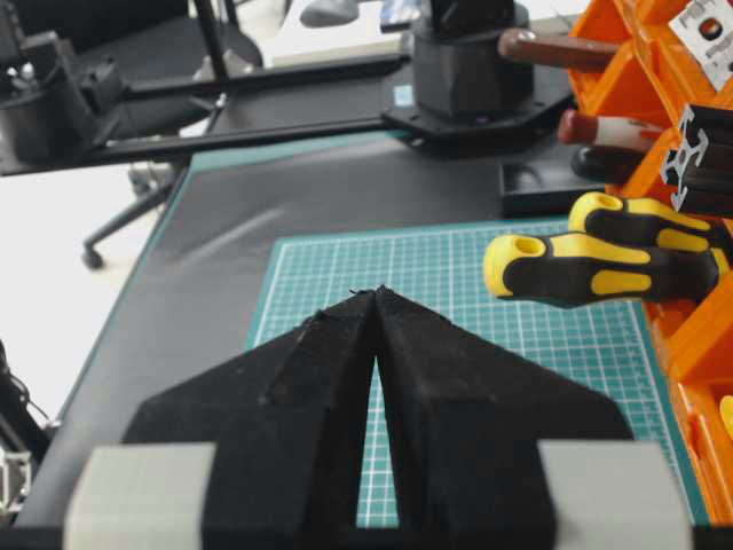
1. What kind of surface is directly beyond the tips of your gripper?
A green mat with a grid, on a dark tabletop.
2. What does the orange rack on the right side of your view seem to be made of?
The orange rack seems to be made of plastic.
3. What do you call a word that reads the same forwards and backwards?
A palindrome.
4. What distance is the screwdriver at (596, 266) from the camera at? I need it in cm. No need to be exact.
28 centimeters
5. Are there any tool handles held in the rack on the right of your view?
Yes, several tool handles are sticking out of the rack.
